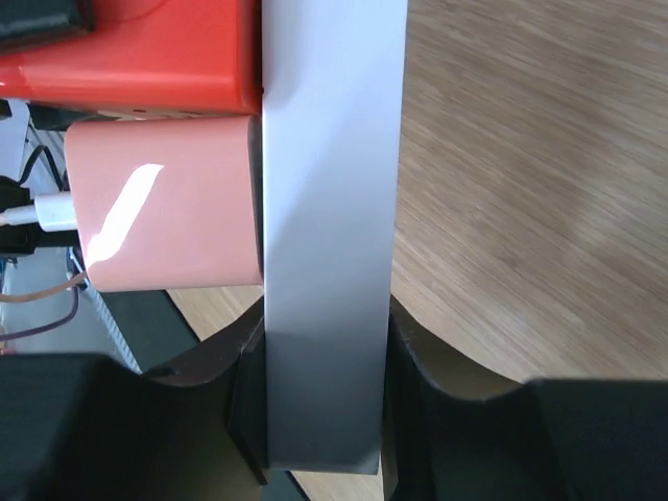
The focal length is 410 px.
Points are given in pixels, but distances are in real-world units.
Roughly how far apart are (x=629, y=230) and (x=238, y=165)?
0.609 ft

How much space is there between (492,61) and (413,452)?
219 millimetres

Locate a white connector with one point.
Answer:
(37, 213)

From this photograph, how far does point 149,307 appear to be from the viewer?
0.464m

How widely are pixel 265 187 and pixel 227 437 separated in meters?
0.052

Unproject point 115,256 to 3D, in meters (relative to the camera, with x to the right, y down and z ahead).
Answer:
(-0.054, 0.002, 0.100)

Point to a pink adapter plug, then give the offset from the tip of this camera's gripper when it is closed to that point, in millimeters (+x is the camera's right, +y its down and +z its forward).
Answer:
[167,204], offset (-36, -29, -54)

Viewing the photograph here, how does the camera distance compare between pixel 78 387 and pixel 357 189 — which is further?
pixel 357 189

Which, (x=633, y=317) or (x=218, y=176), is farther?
(x=633, y=317)

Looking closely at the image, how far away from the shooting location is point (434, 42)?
9.63 inches

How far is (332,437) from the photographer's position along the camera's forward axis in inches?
4.22

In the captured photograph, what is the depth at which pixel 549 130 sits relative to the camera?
0.207 meters

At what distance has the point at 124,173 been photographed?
9.4 cm

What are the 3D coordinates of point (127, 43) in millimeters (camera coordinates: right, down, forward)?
(-39, -39, 76)

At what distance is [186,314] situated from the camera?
16.63 inches

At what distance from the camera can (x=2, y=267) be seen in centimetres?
83.0

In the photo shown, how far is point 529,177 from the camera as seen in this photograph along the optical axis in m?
0.214

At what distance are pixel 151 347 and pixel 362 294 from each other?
0.432 metres

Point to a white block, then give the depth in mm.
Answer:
(329,209), 94 mm

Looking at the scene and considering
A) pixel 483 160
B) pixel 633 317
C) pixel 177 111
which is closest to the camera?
pixel 177 111
